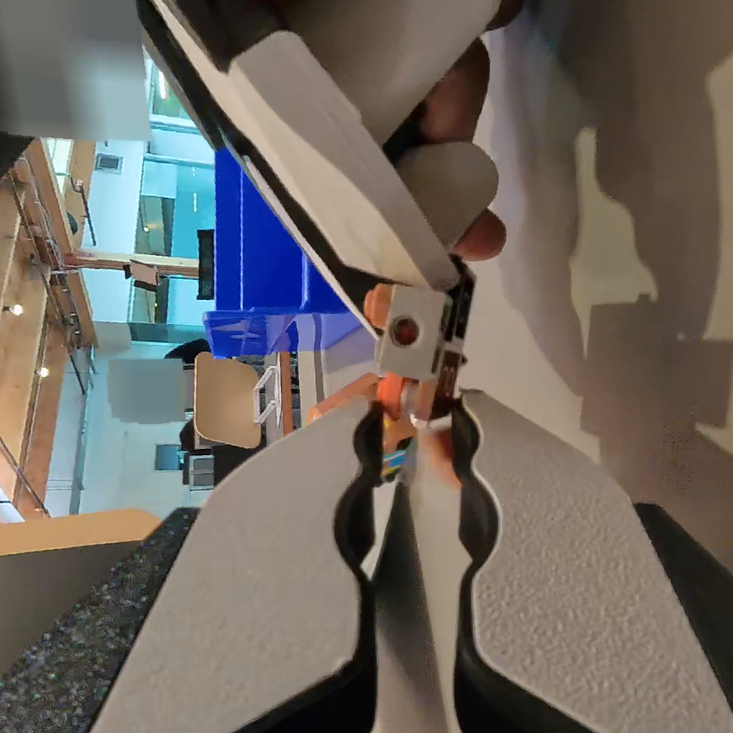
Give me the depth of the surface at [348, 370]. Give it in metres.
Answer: 0.504 metres.
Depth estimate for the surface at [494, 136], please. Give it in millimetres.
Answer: The camera is 236 millimetres from the surface at [494, 136].
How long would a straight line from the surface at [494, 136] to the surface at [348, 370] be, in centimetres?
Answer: Close to 28.8 centimetres.
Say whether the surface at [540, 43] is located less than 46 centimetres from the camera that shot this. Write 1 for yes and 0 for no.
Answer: 1
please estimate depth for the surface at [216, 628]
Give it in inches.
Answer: Depth: 2.9 inches.
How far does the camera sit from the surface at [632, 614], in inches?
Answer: The depth is 2.8 inches.
